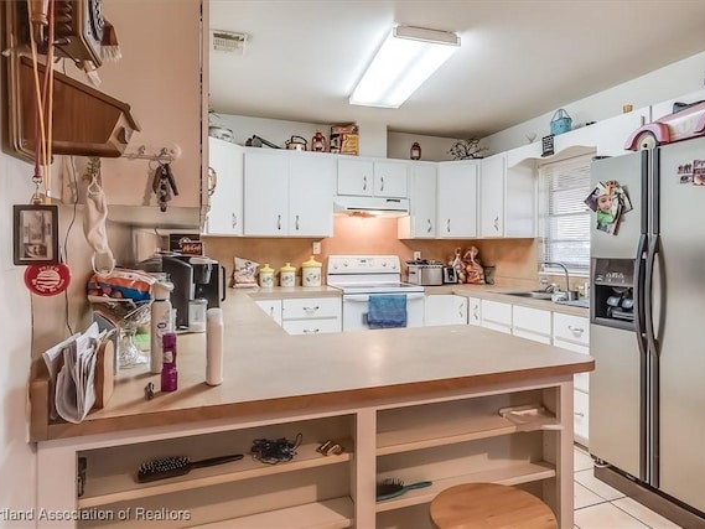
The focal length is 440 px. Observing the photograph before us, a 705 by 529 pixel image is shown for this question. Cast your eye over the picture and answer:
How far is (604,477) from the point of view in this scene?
245cm

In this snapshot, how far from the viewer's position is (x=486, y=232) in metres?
4.17

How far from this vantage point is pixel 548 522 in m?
1.12

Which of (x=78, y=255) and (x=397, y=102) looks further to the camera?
(x=397, y=102)

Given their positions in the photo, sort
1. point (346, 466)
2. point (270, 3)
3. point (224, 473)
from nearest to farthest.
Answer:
1. point (224, 473)
2. point (346, 466)
3. point (270, 3)

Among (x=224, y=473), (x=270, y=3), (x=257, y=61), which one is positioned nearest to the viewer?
(x=224, y=473)

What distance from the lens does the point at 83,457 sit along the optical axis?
1046 millimetres

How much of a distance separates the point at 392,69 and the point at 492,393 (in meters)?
2.25

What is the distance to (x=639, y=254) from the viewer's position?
219cm

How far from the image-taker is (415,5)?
2156 mm

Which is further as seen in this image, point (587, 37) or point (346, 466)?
point (587, 37)

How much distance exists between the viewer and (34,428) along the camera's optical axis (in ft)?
2.88

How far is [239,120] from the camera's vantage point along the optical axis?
4.00m

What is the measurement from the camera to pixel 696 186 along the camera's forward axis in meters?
1.97

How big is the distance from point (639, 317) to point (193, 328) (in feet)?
7.14

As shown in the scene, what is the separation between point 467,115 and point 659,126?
6.11 ft

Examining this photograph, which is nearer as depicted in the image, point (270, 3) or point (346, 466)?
point (346, 466)

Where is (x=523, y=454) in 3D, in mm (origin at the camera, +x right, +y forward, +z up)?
(596, 1503, -659)

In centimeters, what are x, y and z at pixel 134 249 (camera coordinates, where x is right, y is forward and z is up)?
(-118, 238, 8)

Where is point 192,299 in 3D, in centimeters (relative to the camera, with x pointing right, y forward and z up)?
(-75, 205, -16)

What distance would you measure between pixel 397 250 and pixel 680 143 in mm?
2819

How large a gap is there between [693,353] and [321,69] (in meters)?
2.68

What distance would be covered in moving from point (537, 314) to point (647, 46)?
1820mm
